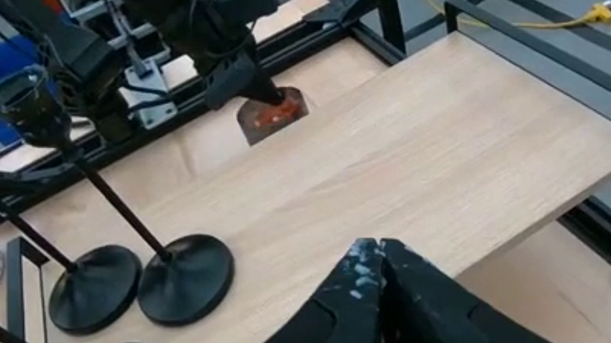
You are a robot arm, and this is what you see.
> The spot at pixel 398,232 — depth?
0.318m
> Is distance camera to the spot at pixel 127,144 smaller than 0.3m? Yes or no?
No
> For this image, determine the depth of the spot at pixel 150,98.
0.739m
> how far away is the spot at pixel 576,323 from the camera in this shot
0.384m
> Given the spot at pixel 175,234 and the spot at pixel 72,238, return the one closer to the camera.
The spot at pixel 175,234
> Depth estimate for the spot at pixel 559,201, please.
0.298m
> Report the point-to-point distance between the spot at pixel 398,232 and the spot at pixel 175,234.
0.168m
